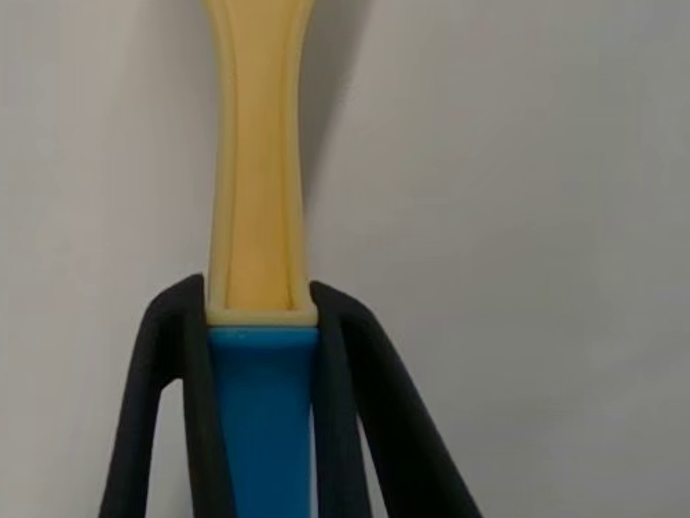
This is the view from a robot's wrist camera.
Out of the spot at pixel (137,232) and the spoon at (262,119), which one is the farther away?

The spot at pixel (137,232)

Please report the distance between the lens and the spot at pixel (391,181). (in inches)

7.0 inches

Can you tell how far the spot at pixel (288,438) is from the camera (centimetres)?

11.6 centimetres

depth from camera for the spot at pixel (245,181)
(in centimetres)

12.2 centimetres

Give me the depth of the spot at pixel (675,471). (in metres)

0.177 metres

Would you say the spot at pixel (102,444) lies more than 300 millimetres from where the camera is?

No

